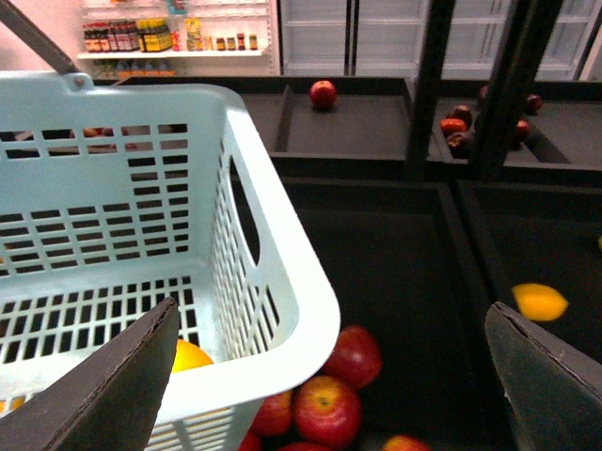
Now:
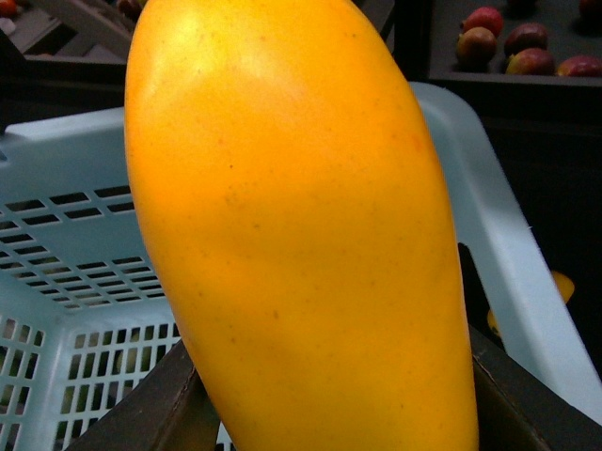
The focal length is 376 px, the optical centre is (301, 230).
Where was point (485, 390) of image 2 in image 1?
on the gripper
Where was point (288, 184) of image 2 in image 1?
out of view
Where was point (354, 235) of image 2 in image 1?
out of view
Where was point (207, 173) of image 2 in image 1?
out of view
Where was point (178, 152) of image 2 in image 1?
out of view
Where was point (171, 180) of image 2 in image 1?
out of view
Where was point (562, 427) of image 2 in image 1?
on the gripper
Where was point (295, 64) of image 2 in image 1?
out of view
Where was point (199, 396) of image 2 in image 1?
on the gripper
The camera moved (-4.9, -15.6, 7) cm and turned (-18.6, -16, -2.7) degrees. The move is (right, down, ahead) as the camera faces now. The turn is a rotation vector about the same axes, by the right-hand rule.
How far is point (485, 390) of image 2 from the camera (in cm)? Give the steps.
Match in image 1: it moves with the camera, so can't triangulate
Depth: about 7.2 cm
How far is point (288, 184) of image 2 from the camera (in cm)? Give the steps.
Match in image 1: out of view, so can't triangulate
Depth: about 5.5 cm
